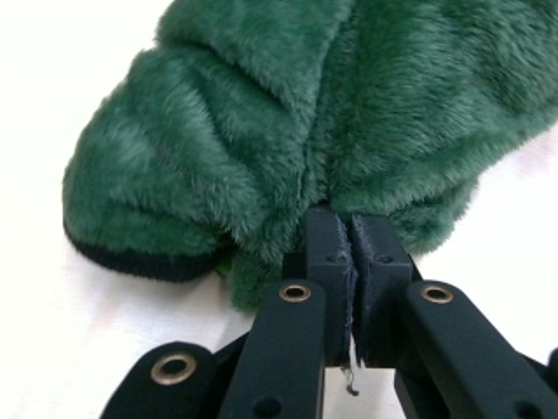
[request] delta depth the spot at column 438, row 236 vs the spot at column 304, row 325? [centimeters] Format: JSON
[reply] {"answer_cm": 3.4}
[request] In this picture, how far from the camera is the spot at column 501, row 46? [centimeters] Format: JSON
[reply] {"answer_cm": 8.5}
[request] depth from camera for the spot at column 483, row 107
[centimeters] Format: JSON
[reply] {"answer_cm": 9.1}
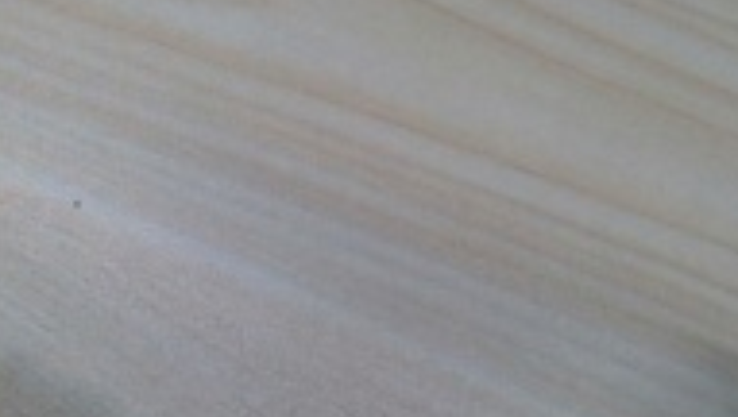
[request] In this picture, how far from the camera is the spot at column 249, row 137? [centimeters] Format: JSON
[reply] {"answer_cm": 12.6}
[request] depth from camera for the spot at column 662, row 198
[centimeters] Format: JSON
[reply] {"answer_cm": 12.6}
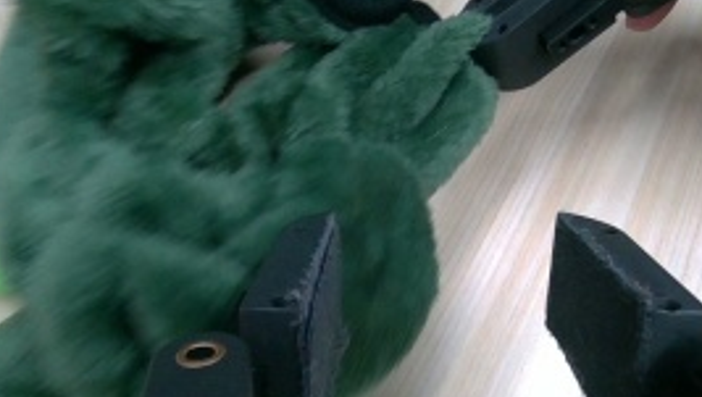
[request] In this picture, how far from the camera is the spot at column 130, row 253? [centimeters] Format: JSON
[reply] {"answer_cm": 11.5}
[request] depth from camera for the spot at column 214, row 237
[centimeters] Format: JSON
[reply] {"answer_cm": 12.8}
